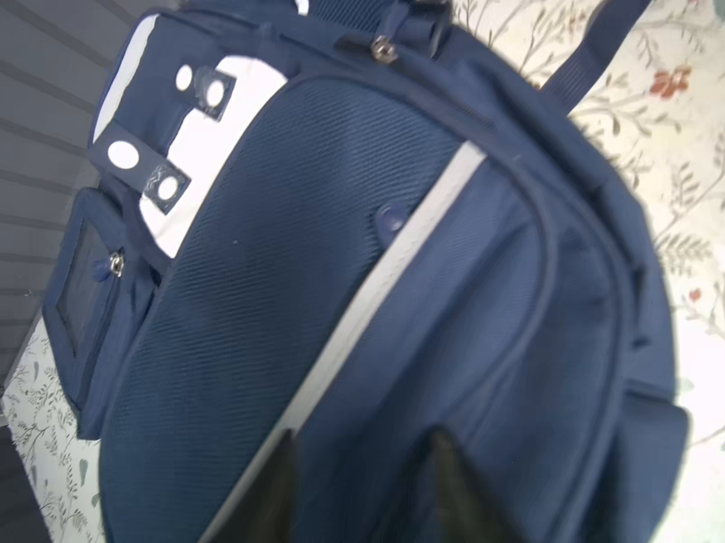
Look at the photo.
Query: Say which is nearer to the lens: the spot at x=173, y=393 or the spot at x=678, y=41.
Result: The spot at x=173, y=393.
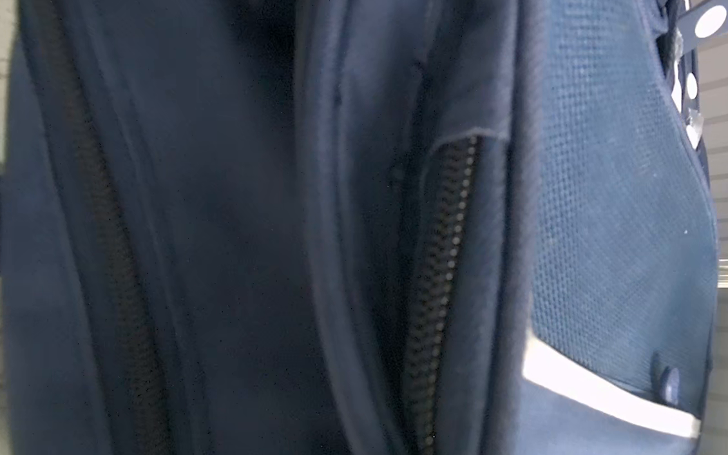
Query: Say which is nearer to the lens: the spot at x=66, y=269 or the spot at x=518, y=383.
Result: The spot at x=518, y=383.
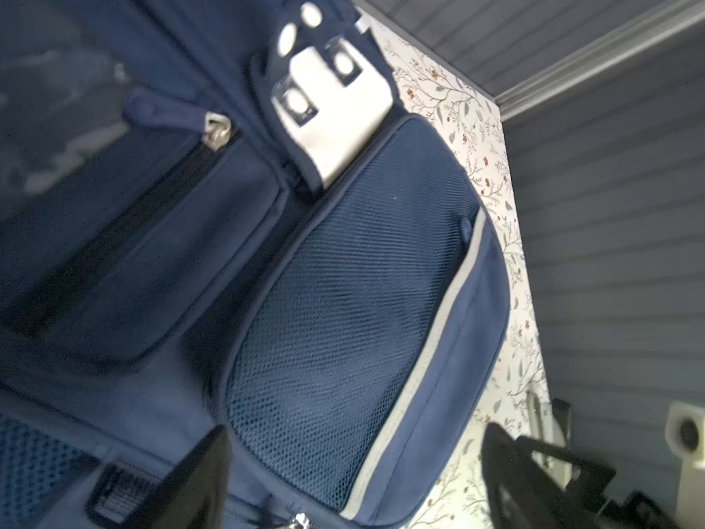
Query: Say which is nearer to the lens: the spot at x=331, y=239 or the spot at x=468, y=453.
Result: The spot at x=331, y=239.
